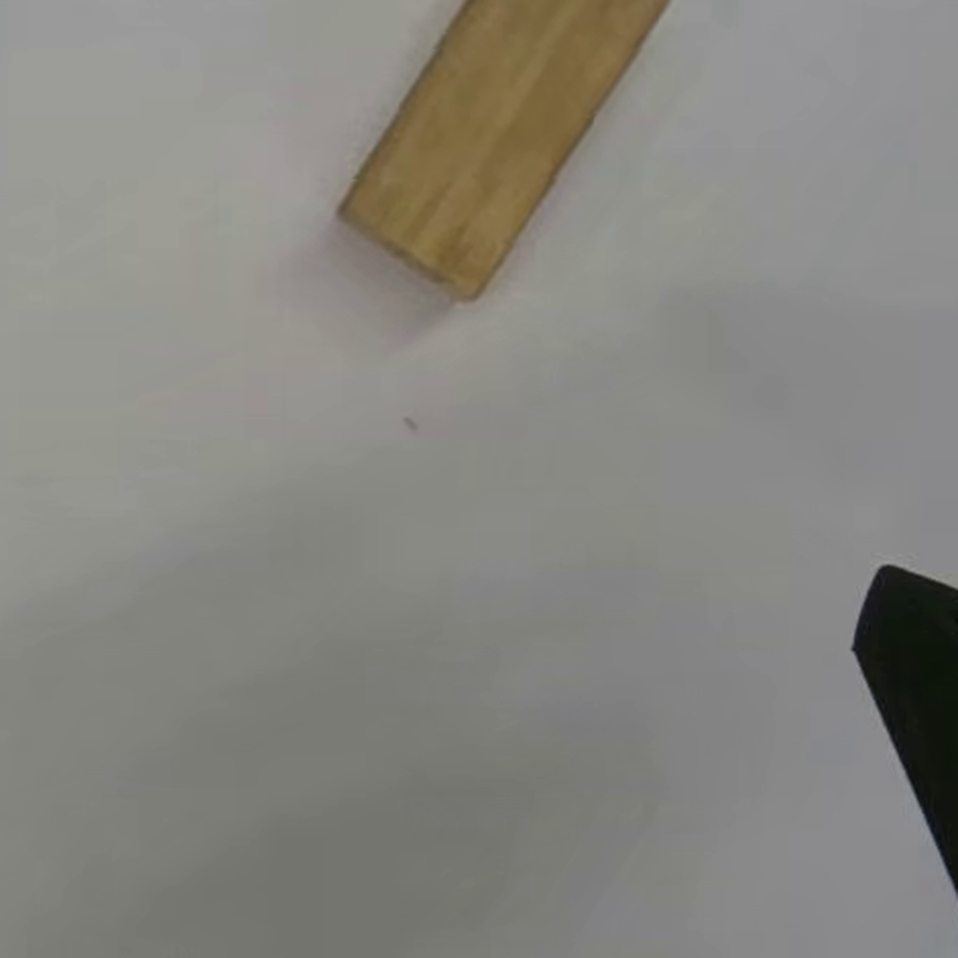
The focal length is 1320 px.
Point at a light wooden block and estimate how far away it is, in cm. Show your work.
Pixel: (562, 7)
Edges: (434, 54), (574, 145)
Size in the image = √((574 - 434)² + (145 - 54)²) = 167 px
Actual size ≈ 2.8 cm
Distance from the camera = focal length · actual size / size in the image = 1320 · 2.8 / 167 = 22.1 cm
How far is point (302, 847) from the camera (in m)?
0.294
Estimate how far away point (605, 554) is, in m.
0.273
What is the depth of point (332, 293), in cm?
26.1
